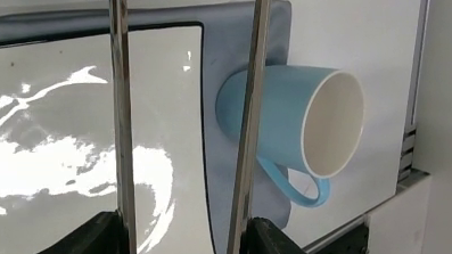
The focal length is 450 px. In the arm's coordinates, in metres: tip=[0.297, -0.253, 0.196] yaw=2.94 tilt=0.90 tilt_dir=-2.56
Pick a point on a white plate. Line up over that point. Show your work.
White plate: at (0, 133)
Going straight down, the gripper lands at: (181, 225)
Error right in the picture ~ -0.003 m
Error up in the picture ~ 0.004 m
Picture right, in the arm's axes = (cos(yaw), sin(yaw)) = (cos(2.94), sin(2.94)) = (-0.980, 0.200)
Picture up, in the arm's axes = (-sin(yaw), cos(yaw)) = (-0.200, -0.980)
Move = error right * picture right + error up * picture up = -0.003 * (-0.980, 0.200) + 0.004 * (-0.200, -0.980) = (0.002, -0.005) m
Goal = tip + move = (0.297, -0.253) + (0.002, -0.005) = (0.299, -0.258) m
Distance to move = sqrt(0.002**2 + (-0.005)**2) = 0.005 m
Lined up before the move (within 0.02 m)? 0.005 < 0.02, so yes
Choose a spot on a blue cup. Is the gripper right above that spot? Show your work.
Blue cup: at (314, 130)
Going straight down, the gripper lands at: (181, 225)
Error right in the picture ~ 0.240 m
Error up in the picture ~ -0.016 m, after correcting for the viewing angle (in raw pixels, the point is above the landing spot)
Picture right, in the arm's axes = (cos(yaw), sin(yaw)) = (cos(2.94), sin(2.94)) = (-0.980, 0.200)
Picture up, in the arm's axes = (-sin(yaw), cos(yaw)) = (-0.200, -0.980)
Move = error right * picture right + error up * picture up = 0.240 * (-0.980, 0.200) + (-0.016) * (-0.200, -0.980) = (-0.232, 0.064) m
Goal = tip + move = (0.297, -0.253) + (-0.232, 0.064) = (0.065, -0.189) m
Distance to move = sqrt((-0.232)**2 + 0.064**2) = 0.241 m
Lined up (within 0.02 m)? 0.241 >= 0.02, so no
